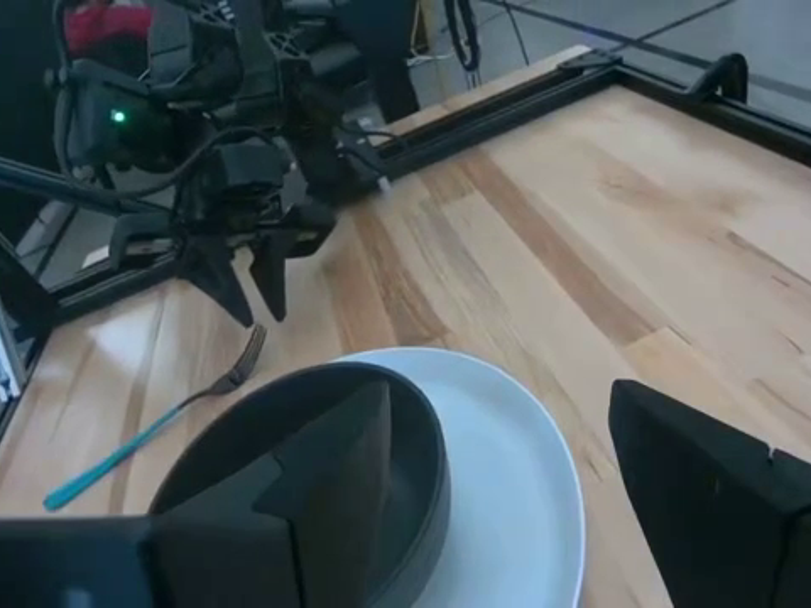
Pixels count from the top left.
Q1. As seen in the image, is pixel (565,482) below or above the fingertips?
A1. below

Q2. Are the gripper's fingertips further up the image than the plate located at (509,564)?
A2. yes

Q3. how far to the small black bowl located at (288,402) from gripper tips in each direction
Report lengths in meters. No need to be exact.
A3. left 0.10 m / down 0.10 m / forward 0.17 m

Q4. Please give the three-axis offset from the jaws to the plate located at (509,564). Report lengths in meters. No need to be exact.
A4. right 0.02 m / down 0.16 m / forward 0.11 m

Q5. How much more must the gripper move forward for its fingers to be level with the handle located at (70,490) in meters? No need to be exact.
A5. 0.24 m

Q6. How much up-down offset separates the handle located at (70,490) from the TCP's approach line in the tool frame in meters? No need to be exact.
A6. down 0.22 m

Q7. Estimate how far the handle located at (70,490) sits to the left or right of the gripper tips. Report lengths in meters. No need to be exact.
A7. left 0.30 m

